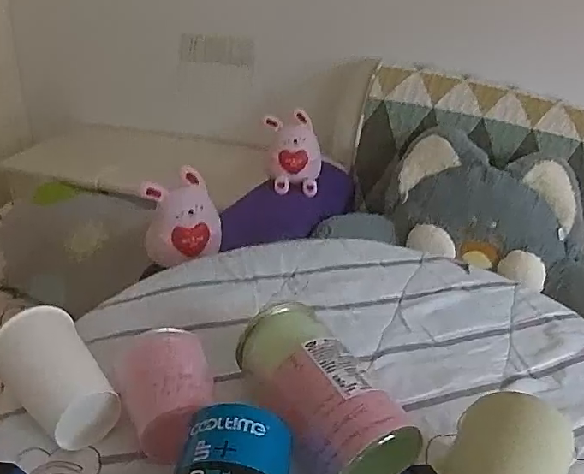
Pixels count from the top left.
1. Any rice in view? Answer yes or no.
no
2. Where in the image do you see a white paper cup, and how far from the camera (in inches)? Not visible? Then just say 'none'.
(x=53, y=375), 12.1 inches
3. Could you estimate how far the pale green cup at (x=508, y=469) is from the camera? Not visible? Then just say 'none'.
I'd say 9.6 inches.
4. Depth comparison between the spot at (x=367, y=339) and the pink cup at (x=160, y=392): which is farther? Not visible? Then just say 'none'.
The spot at (x=367, y=339) is deeper.
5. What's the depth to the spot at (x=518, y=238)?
It's about 36.3 inches away.
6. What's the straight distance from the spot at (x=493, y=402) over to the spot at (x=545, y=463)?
It comes to 2.0 inches.
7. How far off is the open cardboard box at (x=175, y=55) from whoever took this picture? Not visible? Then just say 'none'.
none
